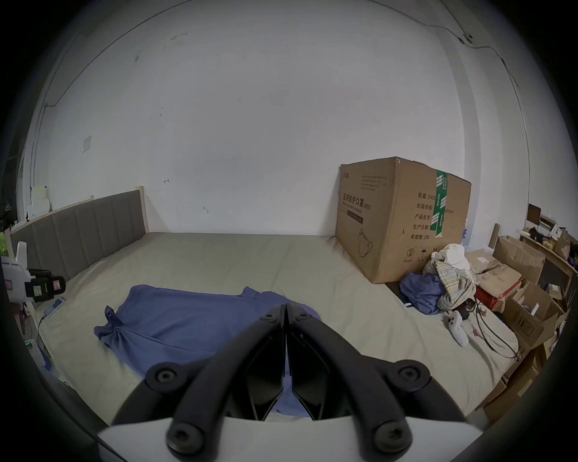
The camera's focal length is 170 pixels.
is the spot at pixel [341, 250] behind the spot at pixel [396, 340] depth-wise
Yes.
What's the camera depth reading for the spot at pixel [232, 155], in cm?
~101.6 centimeters.
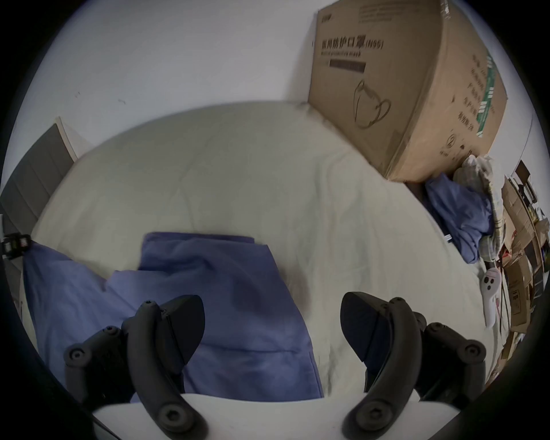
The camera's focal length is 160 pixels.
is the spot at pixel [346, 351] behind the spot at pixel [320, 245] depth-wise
No.
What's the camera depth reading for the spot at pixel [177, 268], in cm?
~14.8 centimeters.
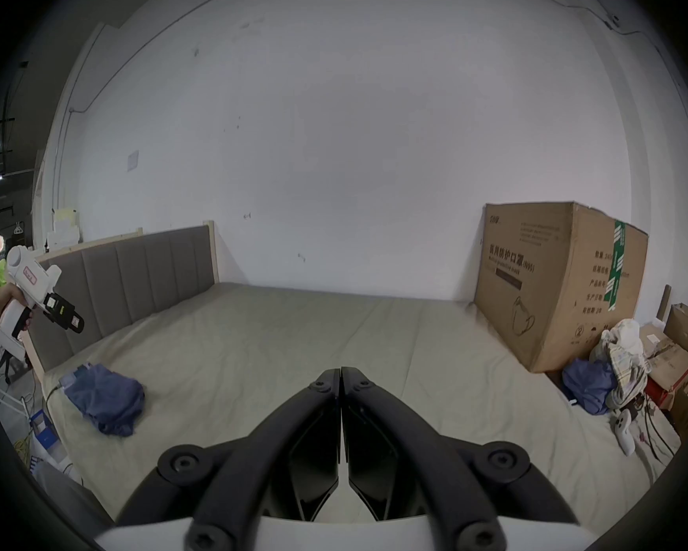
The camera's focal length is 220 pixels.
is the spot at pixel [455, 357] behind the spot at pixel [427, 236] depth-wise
No.
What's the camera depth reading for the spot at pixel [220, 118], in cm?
~102.8 centimeters.
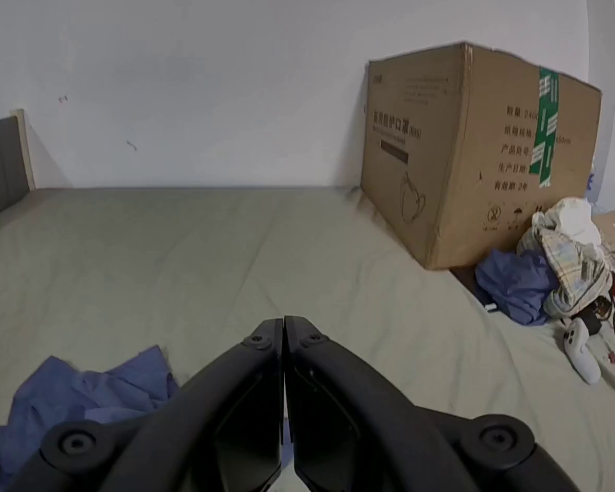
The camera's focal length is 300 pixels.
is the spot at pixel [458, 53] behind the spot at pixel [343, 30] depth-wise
No.
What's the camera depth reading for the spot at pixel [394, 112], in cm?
~78.2 centimeters.
